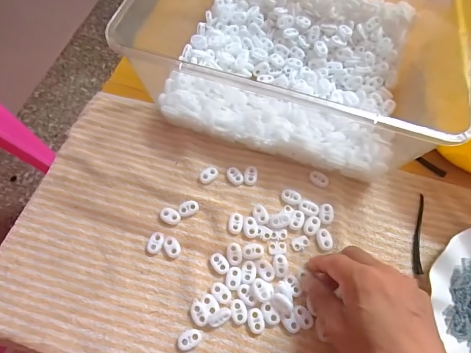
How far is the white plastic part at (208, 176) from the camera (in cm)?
37.3
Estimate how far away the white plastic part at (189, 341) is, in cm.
30.7
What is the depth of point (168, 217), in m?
0.350
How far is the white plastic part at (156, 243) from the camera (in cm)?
34.1
